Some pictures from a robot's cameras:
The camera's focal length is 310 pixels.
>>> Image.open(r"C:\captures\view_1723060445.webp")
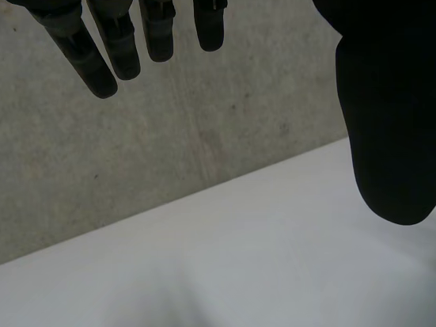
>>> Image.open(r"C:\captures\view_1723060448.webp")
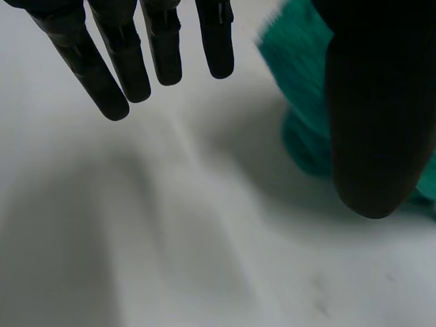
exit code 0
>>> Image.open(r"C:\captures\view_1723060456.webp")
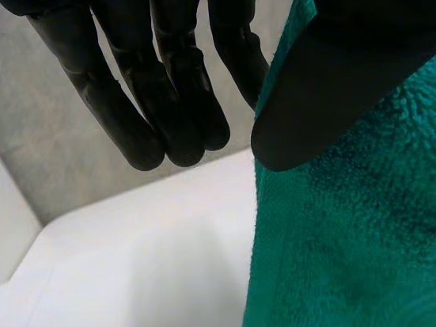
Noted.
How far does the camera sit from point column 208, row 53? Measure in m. I'd say 0.521 meters.
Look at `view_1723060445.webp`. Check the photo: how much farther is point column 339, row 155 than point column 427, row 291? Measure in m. About 0.403 meters.
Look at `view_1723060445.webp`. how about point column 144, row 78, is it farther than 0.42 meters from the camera yes
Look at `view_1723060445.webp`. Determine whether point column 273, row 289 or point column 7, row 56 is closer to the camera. It looks like point column 273, row 289 is nearer.
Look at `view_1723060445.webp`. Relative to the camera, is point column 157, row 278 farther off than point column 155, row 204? no
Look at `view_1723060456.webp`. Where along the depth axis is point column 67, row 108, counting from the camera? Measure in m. About 0.508 meters.
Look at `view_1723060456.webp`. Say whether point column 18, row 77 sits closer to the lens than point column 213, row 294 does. no
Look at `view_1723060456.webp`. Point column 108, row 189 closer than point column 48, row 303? no
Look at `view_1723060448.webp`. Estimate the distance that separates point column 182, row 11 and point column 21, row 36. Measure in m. Straight line: 0.237 meters.
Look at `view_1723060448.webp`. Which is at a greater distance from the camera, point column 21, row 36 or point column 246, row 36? I'd go with point column 246, row 36.
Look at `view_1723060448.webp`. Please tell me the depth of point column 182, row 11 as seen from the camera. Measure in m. Depth: 0.477 meters.
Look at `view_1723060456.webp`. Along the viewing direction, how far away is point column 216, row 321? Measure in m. I'd say 0.244 meters.
